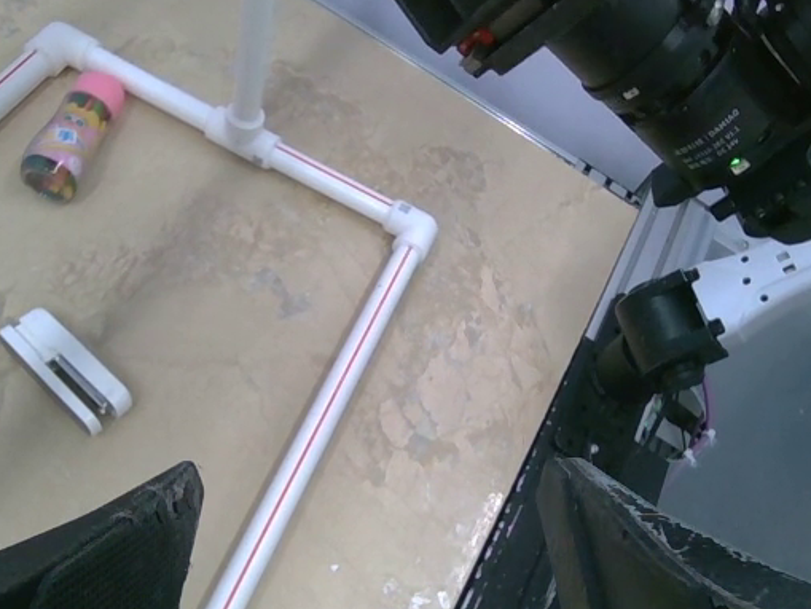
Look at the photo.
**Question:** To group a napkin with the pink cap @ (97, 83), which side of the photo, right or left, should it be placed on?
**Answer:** Left.

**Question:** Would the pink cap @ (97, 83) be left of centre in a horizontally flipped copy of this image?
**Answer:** No.

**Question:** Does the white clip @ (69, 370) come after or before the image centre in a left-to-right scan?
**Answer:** Before.

